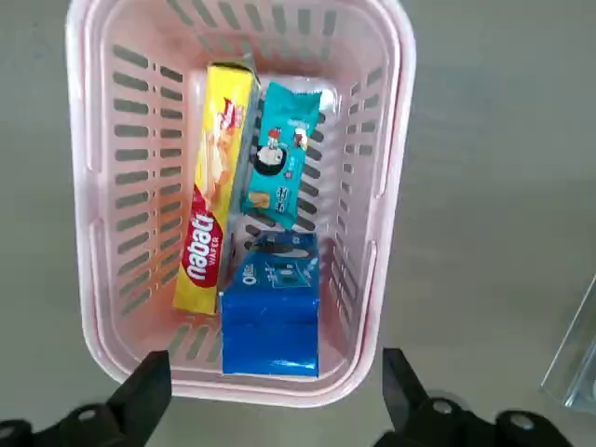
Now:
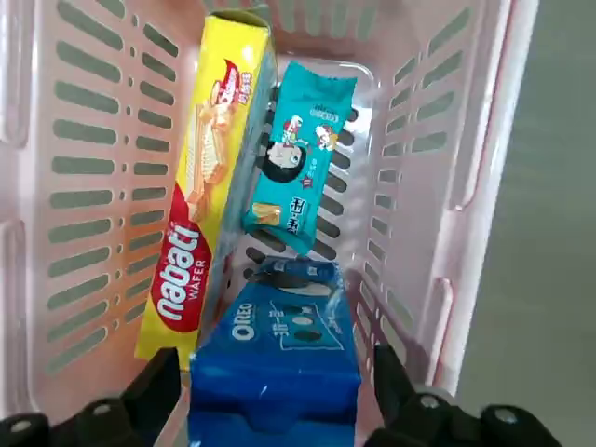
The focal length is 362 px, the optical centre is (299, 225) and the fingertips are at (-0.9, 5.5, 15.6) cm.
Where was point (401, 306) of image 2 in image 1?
[353, 261]
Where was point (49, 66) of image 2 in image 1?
[111, 117]
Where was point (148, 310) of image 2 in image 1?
[180, 274]
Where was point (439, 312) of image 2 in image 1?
[369, 262]
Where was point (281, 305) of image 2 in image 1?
[273, 264]
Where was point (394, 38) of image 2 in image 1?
[347, 64]
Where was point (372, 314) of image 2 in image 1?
[340, 268]
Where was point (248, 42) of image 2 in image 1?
[239, 84]
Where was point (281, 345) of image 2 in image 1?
[273, 286]
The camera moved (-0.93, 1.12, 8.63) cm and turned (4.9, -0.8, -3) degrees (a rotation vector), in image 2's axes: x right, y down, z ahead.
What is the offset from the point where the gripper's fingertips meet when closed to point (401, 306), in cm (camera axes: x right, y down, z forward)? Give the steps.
Same point in image 1: (353, 261)
Lens distortion: small
Corrected for the turn = (353, 261) rotated by (-4.9, 0.8, 3) degrees = (356, 296)
Disparity in x = 356 - 401 = -45 px
Pixels from centre = 356 - 299 = 57 px
Depth = (focal length * move right - pixels from centre * move ahead) / disparity = (362 * (-0.93) - 57 * 8.63) / (-45) = (-336.66 - 491.91) / (-45) = -828.57 / (-45) = 18.4 cm
Right of the camera = (x - centre x) * depth / focal length = (401 - 299) * 18.4 / 362 = 5.2 cm
Down from the camera = (y - centre y) * depth / focal length = (306 - 225) * 18.4 / 362 = 4.1 cm
Offset = (right, down, depth) - fingertips = (5.2, 4.1, 18.4) - (-0.9, 5.5, 15.6) = (6.1, -1.4, 2.8) cm
Between the fingers? no
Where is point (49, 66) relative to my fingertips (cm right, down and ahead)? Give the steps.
Same point in image 1: (111, 117)
Lens distortion: small
Corrected for the turn = (111, 117) rotated by (-4.9, 0.8, 3) degrees = (126, 141)
Disparity in x = 126 - 49 = 77 px
Pixels from centre = 126 - 299 = -173 px
Depth = (focal length * move right - pixels from centre * move ahead) / disparity = (362 * (-0.93) - (-173) * 8.63) / 77 = (-336.66 - (-1492.99)) / 77 = 1156.33 / 77 = 15.0 cm
Right of the camera = (x - centre x) * depth / focal length = (49 - 299) * 15.0 / 362 = -10.4 cm
Down from the camera = (y - centre y) * depth / focal length = (66 - 225) * 15.0 / 362 = -6.6 cm
Offset = (right, down, depth) - fingertips = (-10.4, -6.6, 15.0) - (-0.9, 5.5, 15.6) = (-9.5, -12.1, -0.6) cm
Between the fingers? no
